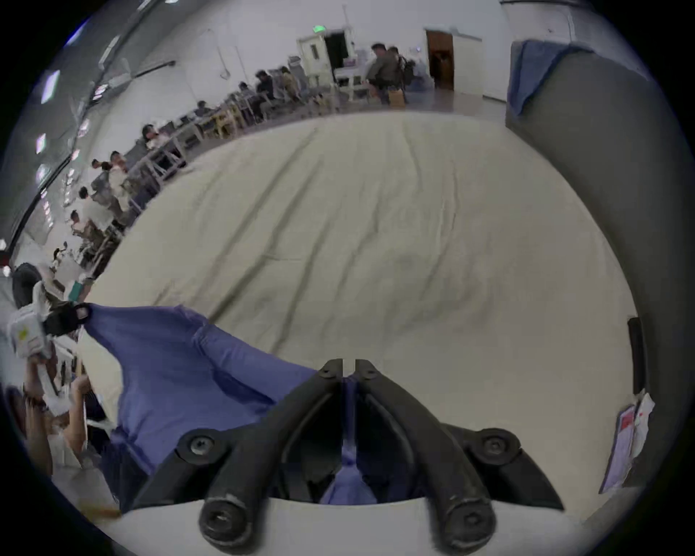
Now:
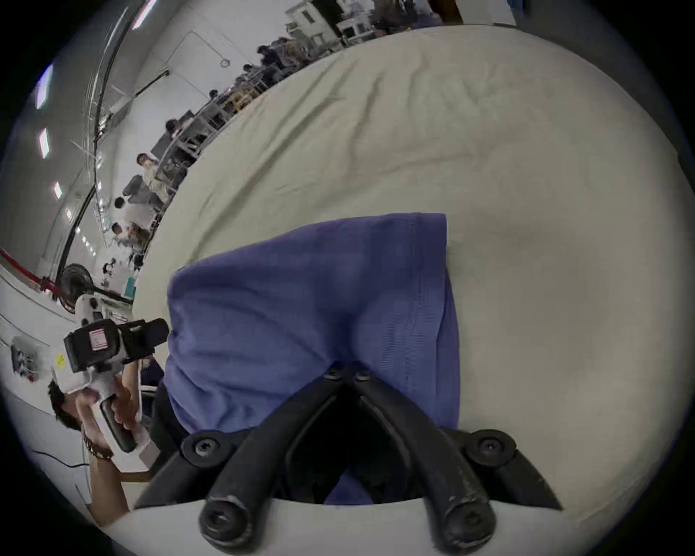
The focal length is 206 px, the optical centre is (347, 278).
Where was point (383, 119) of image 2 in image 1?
[299, 345]
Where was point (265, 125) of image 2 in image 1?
[214, 236]
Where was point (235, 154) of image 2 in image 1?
[183, 256]
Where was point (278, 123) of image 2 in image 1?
[223, 249]
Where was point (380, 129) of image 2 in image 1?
[293, 361]
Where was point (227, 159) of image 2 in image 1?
[176, 253]
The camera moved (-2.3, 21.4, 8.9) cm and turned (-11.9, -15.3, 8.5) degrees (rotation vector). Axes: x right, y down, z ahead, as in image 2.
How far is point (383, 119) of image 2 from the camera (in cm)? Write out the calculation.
Same point in image 1: (299, 345)
Lens distortion: too large to triangulate
Estimated depth ≈ 18.4 cm
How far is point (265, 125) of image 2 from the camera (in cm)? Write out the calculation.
Same point in image 1: (214, 236)
Lens distortion: too large to triangulate
Estimated depth ≈ 38.4 cm
